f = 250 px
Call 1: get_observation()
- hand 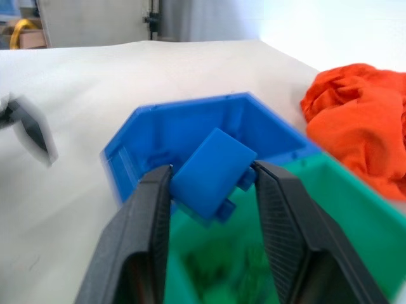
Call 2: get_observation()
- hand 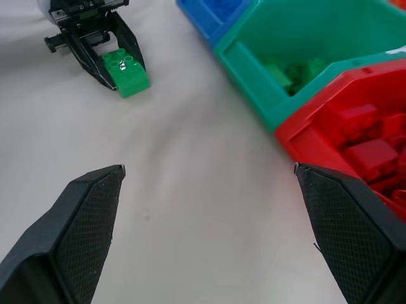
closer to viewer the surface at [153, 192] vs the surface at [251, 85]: the surface at [153, 192]
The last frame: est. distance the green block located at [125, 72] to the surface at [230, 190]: 15.8 cm
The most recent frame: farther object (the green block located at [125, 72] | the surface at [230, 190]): the green block located at [125, 72]
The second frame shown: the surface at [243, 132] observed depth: 23.8 cm
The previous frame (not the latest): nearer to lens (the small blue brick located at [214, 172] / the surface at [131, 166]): the small blue brick located at [214, 172]
